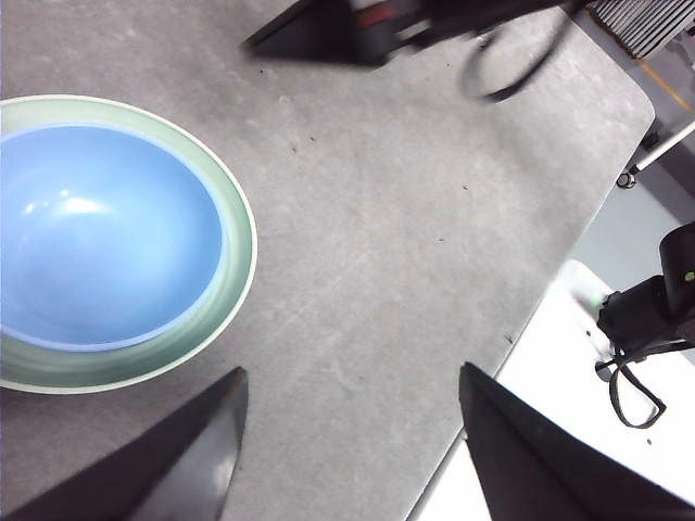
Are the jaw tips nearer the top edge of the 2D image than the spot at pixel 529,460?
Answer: Yes.
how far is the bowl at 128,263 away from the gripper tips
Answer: About 22 centimeters straight-line.
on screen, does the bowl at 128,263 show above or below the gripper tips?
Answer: The bowl at 128,263 appears above the gripper tips in the image.
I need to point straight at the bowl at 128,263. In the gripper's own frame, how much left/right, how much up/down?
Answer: In gripper coordinates, pointing the fingers straight at the bowl at 128,263 calls for a shift of 13 centimeters to the left and 3 centimeters down.
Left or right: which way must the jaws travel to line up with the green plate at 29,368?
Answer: Confirmed: left.
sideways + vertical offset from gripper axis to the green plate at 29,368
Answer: It's 15 centimeters to the left and 5 centimeters down.
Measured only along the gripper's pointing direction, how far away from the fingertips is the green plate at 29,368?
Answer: About 9 centimeters.
